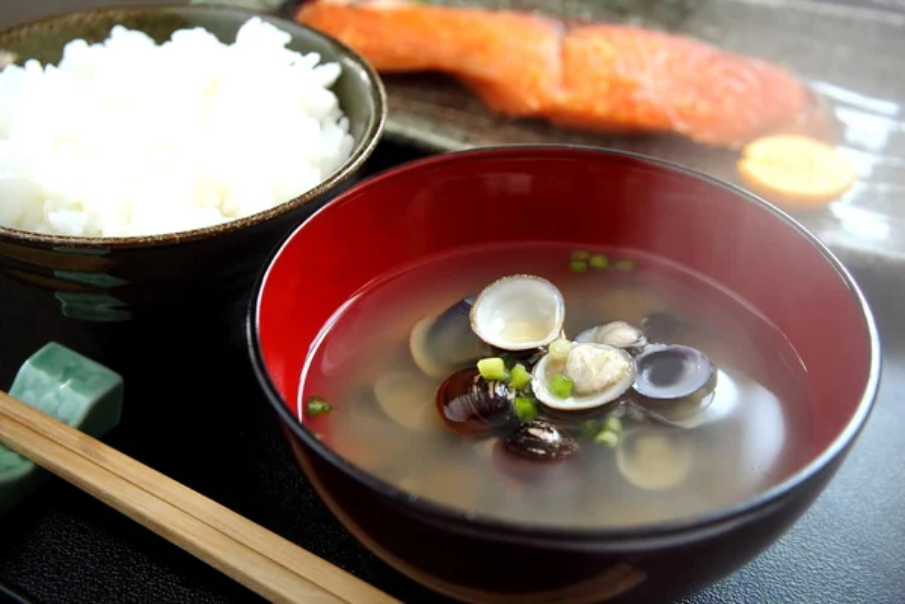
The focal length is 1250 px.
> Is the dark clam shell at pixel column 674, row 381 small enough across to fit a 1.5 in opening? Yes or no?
yes
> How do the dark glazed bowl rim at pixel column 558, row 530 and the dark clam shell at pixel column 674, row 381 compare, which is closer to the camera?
The nearer to the camera, of the dark glazed bowl rim at pixel column 558, row 530 and the dark clam shell at pixel column 674, row 381, is the dark glazed bowl rim.
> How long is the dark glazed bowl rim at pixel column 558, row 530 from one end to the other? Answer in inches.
From one end to the other, the dark glazed bowl rim at pixel column 558, row 530 is roughly 4.2 in.
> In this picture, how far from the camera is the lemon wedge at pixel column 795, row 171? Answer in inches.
The lemon wedge at pixel column 795, row 171 lies at roughly 15.2 in from the camera.
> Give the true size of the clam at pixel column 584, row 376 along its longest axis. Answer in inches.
The object referred to as the clam at pixel column 584, row 376 is roughly 0.9 in long.
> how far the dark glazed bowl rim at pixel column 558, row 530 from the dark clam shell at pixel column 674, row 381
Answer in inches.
The Euclidean distance from the dark glazed bowl rim at pixel column 558, row 530 to the dark clam shell at pixel column 674, row 381 measures 2.8 in.
